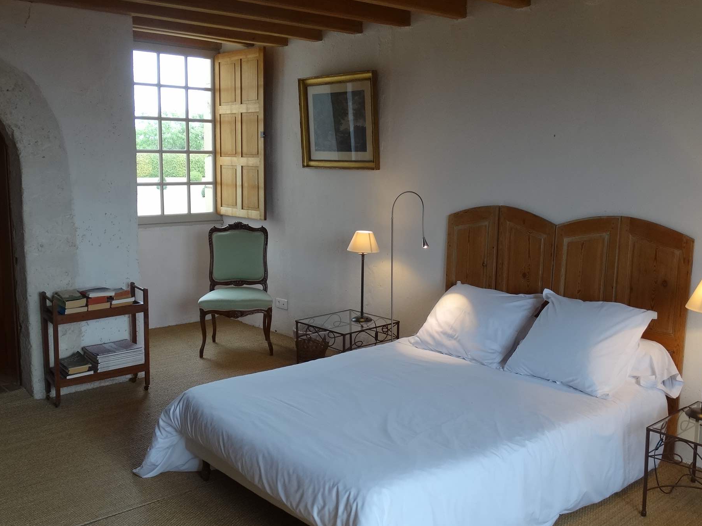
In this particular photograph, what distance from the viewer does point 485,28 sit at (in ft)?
14.0

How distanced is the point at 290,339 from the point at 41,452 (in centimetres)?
253

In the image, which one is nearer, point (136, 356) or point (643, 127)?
point (643, 127)

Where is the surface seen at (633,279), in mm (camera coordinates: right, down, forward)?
(1502, 90, 3637)

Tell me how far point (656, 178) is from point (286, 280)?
11.2 ft

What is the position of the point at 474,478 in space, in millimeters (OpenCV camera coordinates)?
(466, 814, 2616)

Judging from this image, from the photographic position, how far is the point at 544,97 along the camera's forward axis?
157 inches

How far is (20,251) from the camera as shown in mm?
4550

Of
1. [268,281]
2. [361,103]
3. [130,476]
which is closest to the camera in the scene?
[130,476]

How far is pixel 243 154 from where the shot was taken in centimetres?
620

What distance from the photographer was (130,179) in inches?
193

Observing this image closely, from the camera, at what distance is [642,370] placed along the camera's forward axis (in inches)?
137

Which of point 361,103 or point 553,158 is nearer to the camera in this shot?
point 553,158

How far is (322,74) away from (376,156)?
2.92 feet

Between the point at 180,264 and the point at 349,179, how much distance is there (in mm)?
1950

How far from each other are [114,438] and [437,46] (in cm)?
313

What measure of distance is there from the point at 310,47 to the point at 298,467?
12.5 ft

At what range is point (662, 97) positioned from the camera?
348 cm

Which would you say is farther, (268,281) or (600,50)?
(268,281)

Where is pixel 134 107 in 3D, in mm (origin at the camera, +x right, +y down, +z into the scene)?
(-1536, -1110, 5049)

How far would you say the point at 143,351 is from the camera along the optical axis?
484 centimetres

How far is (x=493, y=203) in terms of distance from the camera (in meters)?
4.33

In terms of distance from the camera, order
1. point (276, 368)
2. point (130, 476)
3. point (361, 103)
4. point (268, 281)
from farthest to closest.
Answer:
1. point (268, 281)
2. point (361, 103)
3. point (276, 368)
4. point (130, 476)
